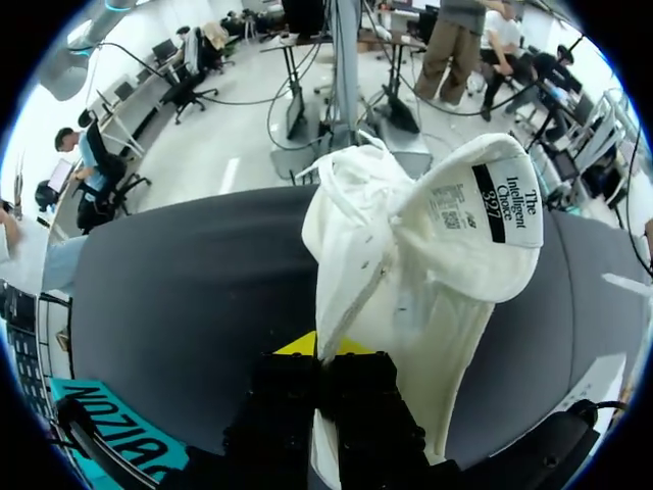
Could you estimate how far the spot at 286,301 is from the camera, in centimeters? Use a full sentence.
The camera sees the spot at 286,301 at a depth of 23.5 cm.
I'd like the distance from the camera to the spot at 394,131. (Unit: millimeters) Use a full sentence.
The spot at 394,131 appears at a camera distance of 900 mm.
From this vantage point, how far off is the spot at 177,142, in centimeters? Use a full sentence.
The spot at 177,142 lies at roughly 166.1 cm from the camera.
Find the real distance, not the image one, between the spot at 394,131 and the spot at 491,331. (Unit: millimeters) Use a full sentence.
Going straight from the spot at 394,131 to the spot at 491,331 covers 988 mm.
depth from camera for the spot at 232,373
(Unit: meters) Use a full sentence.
The camera is separated from the spot at 232,373 by 0.208 m.
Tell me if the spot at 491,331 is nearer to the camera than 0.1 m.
No.
